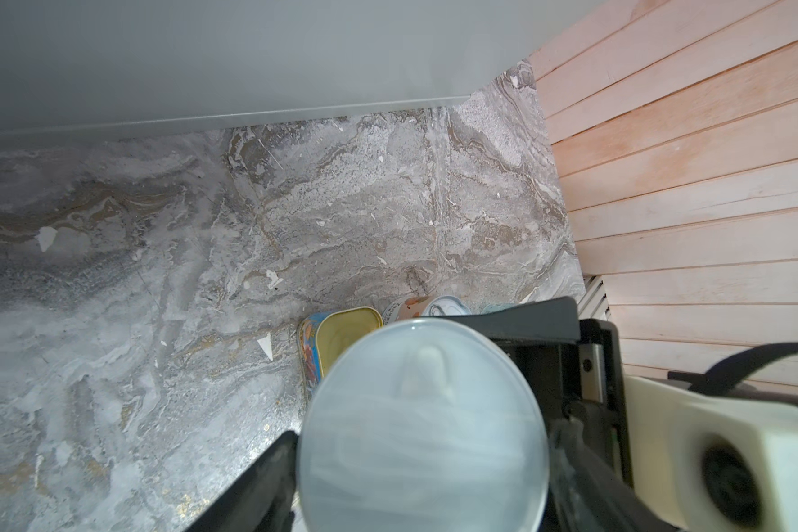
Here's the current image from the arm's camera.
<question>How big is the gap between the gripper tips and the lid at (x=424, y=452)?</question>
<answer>It's 0.5 cm.</answer>
